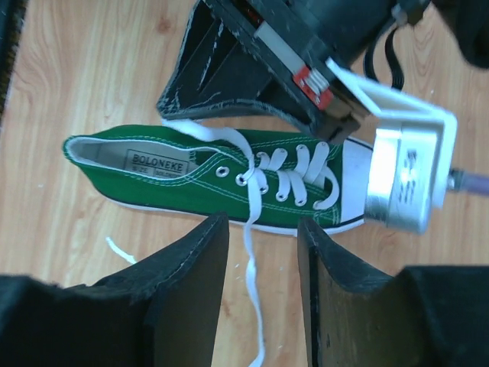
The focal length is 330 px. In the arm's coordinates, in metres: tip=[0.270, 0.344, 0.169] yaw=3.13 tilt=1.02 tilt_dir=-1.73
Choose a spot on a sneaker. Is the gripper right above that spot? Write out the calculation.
Sneaker: pixel (274, 177)
Spot straight below the gripper: (236, 223)
Offset right in the picture ≈ 0.027 m
Offset up in the picture ≈ 0.033 m
Picture right, in the arm's axes = (cos(yaw), sin(yaw)) = (cos(3.13), sin(3.13)) = (-1.000, 0.012)
Picture up, in the arm's axes = (-sin(yaw), cos(yaw)) = (-0.012, -1.000)
Move = offset right × picture right + offset up × picture up = 0.027 × (-1.000, 0.012) + 0.033 × (-0.012, -1.000) = (-0.027, -0.033) m
Goal = tip + move = (0.270, 0.344) + (-0.027, -0.033) = (0.243, 0.311) m
Length of the move = √((-0.027)² + (-0.033)²) = 0.043 m
Lined up (within 0.02 m)? 0.043 ≥ 0.02, so no
